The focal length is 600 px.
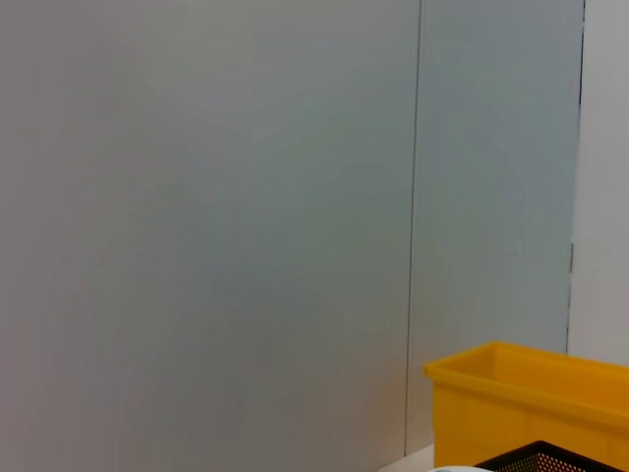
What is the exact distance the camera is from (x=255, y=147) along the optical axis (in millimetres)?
471

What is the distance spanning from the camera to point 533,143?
0.80 m

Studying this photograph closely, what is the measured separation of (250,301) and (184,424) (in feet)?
0.34

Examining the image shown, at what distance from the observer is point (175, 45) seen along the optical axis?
0.42 meters

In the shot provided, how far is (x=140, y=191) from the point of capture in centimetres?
40.6

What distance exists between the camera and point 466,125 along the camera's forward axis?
26.91 inches

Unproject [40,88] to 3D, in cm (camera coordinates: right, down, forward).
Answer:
(-15.8, -8.9, 35.7)

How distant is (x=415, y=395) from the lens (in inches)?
25.36

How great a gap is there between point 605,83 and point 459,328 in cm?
46.1

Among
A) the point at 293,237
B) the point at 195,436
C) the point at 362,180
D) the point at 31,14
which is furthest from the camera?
the point at 362,180

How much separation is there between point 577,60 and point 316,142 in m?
0.56

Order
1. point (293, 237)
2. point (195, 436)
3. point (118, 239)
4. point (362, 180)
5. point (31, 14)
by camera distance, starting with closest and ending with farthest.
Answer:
1. point (31, 14)
2. point (118, 239)
3. point (195, 436)
4. point (293, 237)
5. point (362, 180)

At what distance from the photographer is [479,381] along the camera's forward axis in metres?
0.51

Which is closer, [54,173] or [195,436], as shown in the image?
[54,173]

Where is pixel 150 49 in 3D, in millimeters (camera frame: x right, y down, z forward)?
(-105, -127, 404)

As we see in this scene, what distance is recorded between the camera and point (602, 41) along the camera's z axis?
88.4 centimetres

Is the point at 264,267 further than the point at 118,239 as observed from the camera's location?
Yes

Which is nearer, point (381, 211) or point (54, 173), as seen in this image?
point (54, 173)

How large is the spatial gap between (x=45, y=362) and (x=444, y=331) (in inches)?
17.31

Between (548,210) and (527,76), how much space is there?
0.636ft

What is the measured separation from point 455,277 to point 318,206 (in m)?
0.24

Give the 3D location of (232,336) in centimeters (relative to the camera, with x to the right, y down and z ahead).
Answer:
(-5.9, 7.7, 46.9)

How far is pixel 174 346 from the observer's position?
0.43 metres
